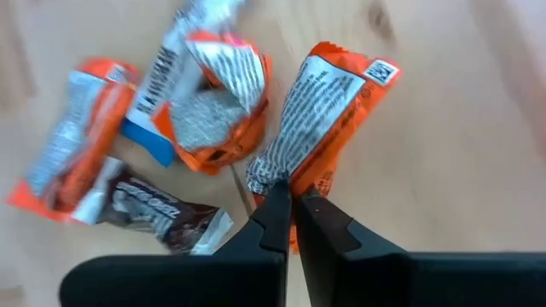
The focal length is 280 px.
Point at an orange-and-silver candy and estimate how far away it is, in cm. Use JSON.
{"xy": [320, 119], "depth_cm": 9.0}
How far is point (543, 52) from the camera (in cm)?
10.8
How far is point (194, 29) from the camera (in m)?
0.116
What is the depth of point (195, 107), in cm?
10.8
